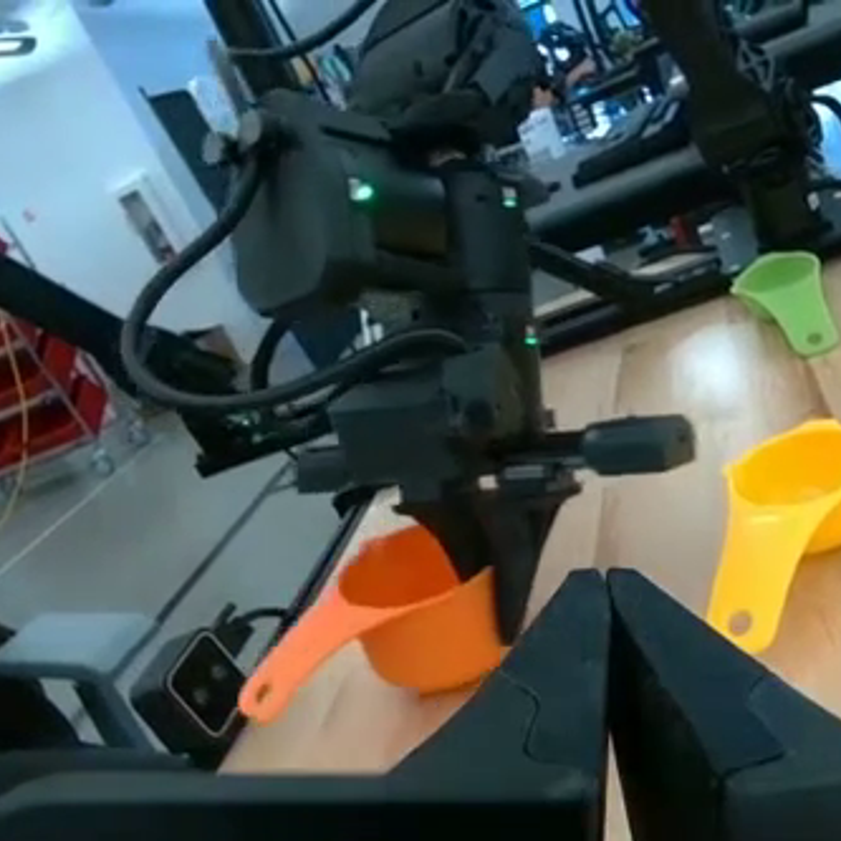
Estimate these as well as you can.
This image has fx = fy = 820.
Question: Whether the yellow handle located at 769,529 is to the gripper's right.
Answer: Yes.

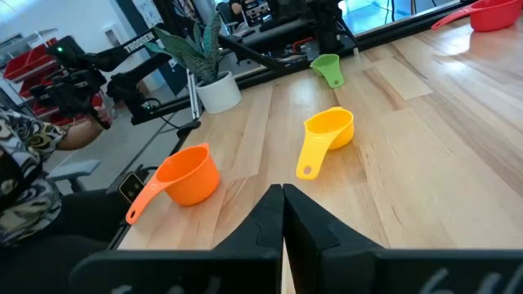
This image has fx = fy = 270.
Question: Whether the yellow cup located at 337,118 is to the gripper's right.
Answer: Yes.

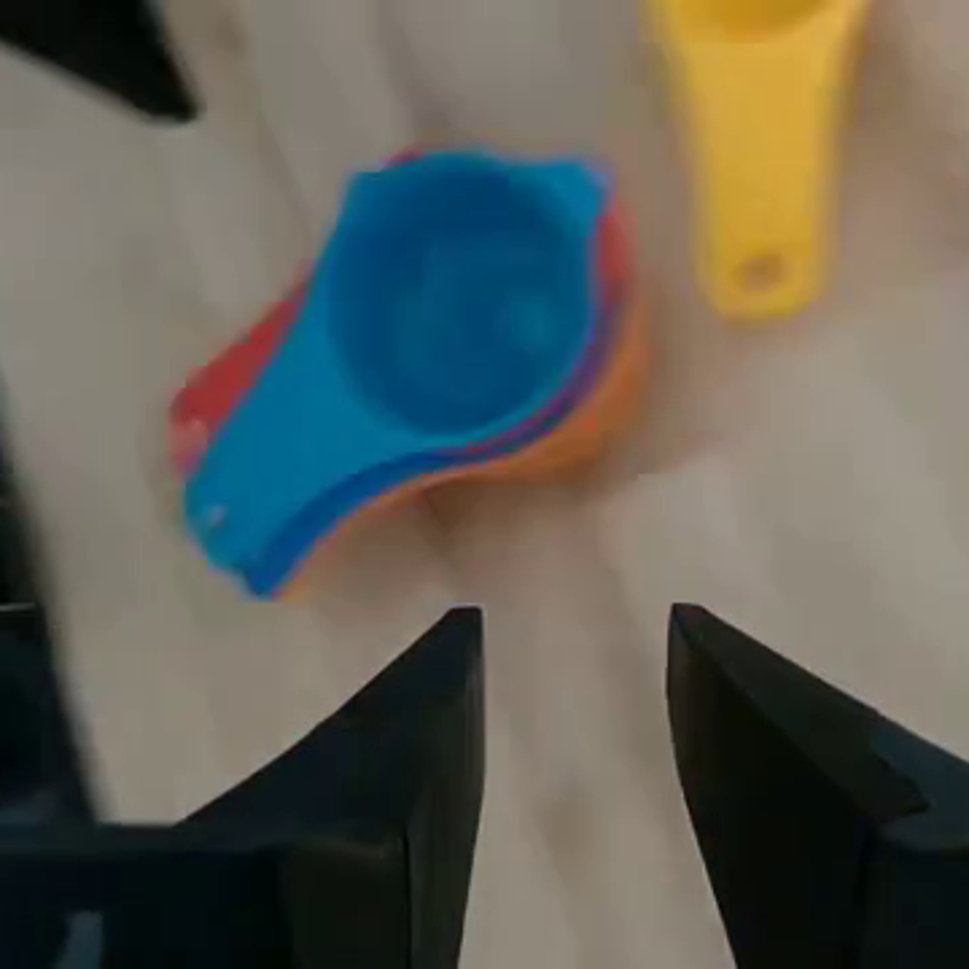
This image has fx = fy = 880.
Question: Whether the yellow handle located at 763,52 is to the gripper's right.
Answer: Yes.

